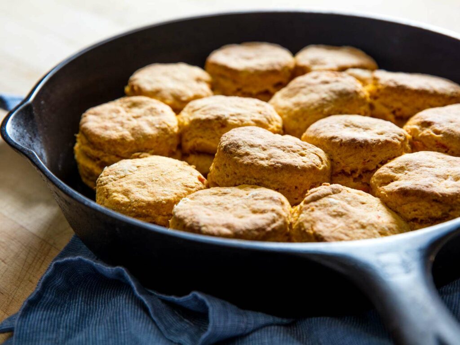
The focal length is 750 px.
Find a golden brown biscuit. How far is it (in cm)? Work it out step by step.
Position in the image: (268, 162)
Opposite edges: (216, 155), (330, 171)
Span in pixels = √((330 − 216)² + (171 − 155)²) = 115 px
Physical span ≈ 5.9 cm
Distance from the camera = focal length × physical span / span in pixels = 750 × 5.9 / 115 = 38.5 cm
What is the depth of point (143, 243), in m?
0.334
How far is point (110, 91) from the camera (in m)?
0.502
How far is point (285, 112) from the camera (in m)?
0.441
